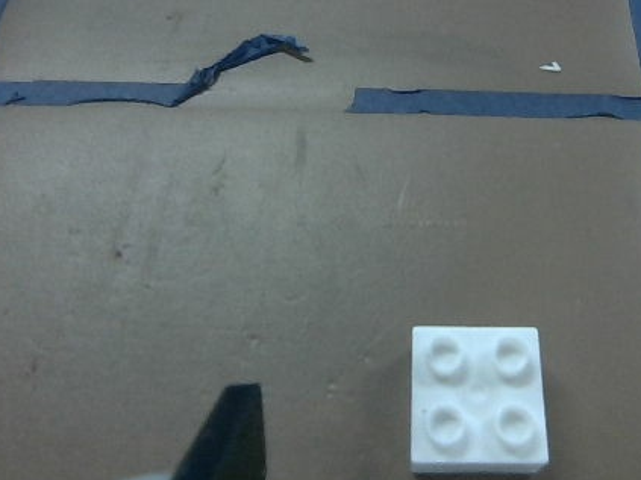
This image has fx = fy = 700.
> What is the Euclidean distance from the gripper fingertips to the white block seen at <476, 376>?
1.0 centimeters
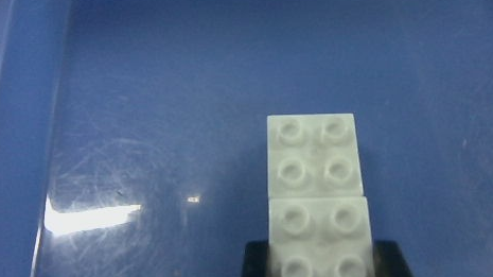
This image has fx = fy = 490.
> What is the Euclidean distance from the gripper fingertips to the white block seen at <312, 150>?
4.0 centimeters
